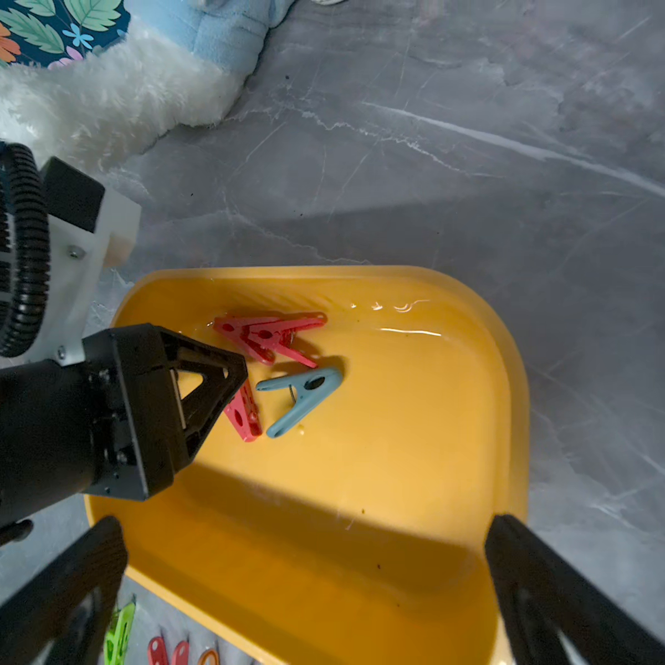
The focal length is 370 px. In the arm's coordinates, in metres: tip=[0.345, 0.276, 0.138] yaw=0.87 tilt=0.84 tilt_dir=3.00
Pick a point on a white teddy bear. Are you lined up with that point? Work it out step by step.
White teddy bear: at (117, 102)
Going straight down, the gripper lands at: (416, 474)
Offset right in the picture ≈ -0.151 m
Offset up in the picture ≈ 0.209 m
Picture right, in the arm's axes = (cos(yaw), sin(yaw)) = (cos(0.87), sin(0.87)) = (0.645, 0.764)
Picture up, in the arm's axes = (-sin(yaw), cos(yaw)) = (-0.764, 0.645)
Move = offset right * picture right + offset up * picture up = -0.151 * (0.645, 0.764) + 0.209 * (-0.764, 0.645) = (-0.257, 0.019) m
New position = tip + move = (0.345, 0.276) + (-0.257, 0.019) = (0.088, 0.295) m
Length of the move = sqrt((-0.257)^2 + 0.019^2) = 0.258 m
Lined up (within 0.02 m)? 0.258 >= 0.02, so no
